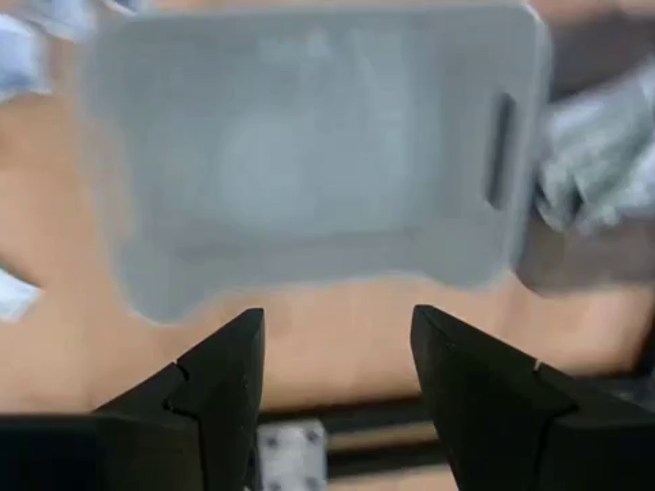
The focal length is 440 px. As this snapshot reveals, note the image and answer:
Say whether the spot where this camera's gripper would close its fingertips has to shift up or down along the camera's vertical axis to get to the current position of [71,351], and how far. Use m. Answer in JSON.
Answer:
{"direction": "down", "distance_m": 0.055}

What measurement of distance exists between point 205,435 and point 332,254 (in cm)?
24.6

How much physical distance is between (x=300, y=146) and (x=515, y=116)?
0.12 metres

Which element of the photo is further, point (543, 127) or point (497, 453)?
point (543, 127)

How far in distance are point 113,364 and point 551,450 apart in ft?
1.03

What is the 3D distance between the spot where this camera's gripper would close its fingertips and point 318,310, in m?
0.21

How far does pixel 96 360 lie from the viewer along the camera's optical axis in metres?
0.30

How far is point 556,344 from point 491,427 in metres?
0.36

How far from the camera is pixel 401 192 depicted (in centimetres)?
29.3

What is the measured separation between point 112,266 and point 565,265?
12.90 inches

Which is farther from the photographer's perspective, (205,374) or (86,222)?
(86,222)

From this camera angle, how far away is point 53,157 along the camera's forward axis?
24.2cm

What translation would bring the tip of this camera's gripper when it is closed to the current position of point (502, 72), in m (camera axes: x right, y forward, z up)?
(0.082, 0.109, 0.102)

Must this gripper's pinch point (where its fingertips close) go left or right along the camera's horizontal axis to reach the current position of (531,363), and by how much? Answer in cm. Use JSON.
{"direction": "right", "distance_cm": 3.2}

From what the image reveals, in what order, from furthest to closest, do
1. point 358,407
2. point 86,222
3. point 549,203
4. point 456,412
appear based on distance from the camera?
point 358,407
point 549,203
point 86,222
point 456,412

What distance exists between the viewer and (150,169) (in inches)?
10.06

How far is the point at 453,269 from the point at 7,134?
257mm

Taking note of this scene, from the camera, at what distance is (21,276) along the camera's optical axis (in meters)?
0.27

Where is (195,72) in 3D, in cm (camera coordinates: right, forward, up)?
(-7.3, 23.9, 9.5)

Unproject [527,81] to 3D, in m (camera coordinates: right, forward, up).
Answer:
(0.088, 0.203, 0.073)

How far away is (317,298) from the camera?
316 millimetres

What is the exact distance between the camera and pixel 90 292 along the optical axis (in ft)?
0.92

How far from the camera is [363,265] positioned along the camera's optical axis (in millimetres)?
312

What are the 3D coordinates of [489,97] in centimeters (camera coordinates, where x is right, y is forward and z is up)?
(8.2, 23.2, 7.5)

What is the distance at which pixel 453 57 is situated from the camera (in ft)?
0.87

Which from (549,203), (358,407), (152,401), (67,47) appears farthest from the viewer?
(358,407)

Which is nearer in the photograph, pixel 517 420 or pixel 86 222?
pixel 517 420
